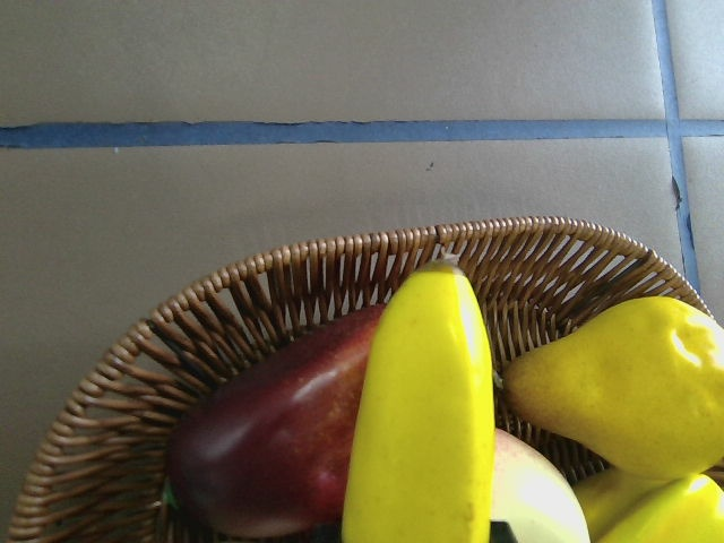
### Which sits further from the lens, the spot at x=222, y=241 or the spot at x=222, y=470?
spot at x=222, y=241

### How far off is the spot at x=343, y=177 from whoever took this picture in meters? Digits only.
0.24

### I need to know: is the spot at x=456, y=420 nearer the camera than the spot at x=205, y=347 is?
yes

